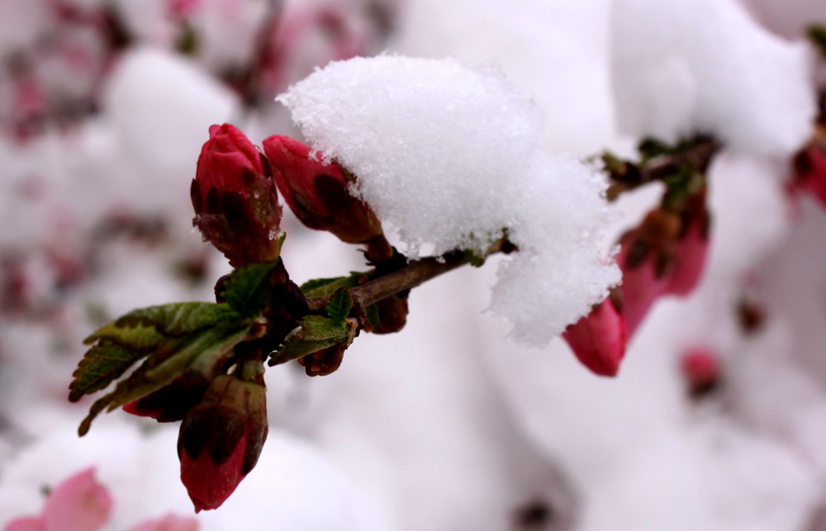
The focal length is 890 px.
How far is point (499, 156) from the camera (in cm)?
10.4
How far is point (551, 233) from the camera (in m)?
0.108
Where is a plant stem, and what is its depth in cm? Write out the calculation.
Position in the image: (405, 277)
Endpoints: (310, 310), (511, 244)
Span in the image = √((511 − 310)² + (310 − 244)²) = 212 px
Physical span ≈ 2.4 cm
Depth = focal length × physical span ÷ span in the image = 890 × 2.4 ÷ 212 = 10.1 cm
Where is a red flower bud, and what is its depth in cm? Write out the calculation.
Position in the image: (236, 198)
Endpoints: (218, 125), (251, 263)
Span in the image = √((251 − 218)² + (263 − 125)²) = 142 px
Physical span ≈ 1.4 cm
Depth = focal length × physical span ÷ span in the image = 890 × 1.4 ÷ 142 = 8.8 cm
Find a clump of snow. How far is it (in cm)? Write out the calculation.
Position in the image: (464, 177)
Endpoints: (325, 68), (605, 291)
Span in the image = √((605 − 325)² + (291 − 68)²) = 358 px
Physical span ≈ 4.2 cm
Depth = focal length × physical span ÷ span in the image = 890 × 4.2 ÷ 358 = 10.4 cm
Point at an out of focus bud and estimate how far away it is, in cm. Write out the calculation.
Position in the image: (222, 438)
Endpoints: (196, 511), (257, 362)
Span in the image = √((257 − 196)² + (511 − 362)²) = 161 px
Physical span ≈ 1.6 cm
Depth = focal length × physical span ÷ span in the image = 890 × 1.6 ÷ 161 = 8.8 cm
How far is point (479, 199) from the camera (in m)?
0.104
